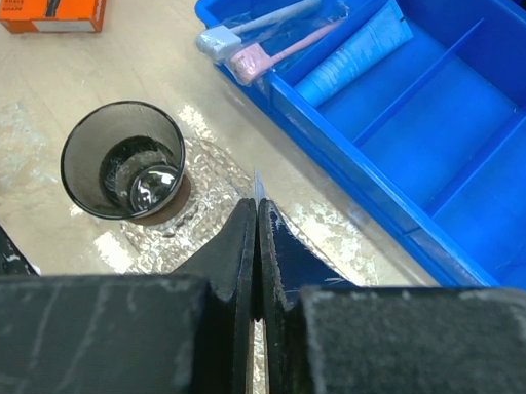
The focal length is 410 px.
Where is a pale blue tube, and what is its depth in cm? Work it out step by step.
Location: (384, 33)
Opposite edges: (344, 44), (367, 69)
Size in pixels = √((367 − 344)² + (69 − 44)²) = 34 px
True size ≈ 3.3 cm
Distance = focal length × true size ÷ size in pixels = 410 × 3.3 ÷ 34 = 39.8 cm
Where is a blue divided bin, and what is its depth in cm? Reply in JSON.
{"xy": [453, 141], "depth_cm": 37.9}
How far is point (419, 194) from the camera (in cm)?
36.4
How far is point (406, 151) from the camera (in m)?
0.377
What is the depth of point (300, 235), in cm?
35.9
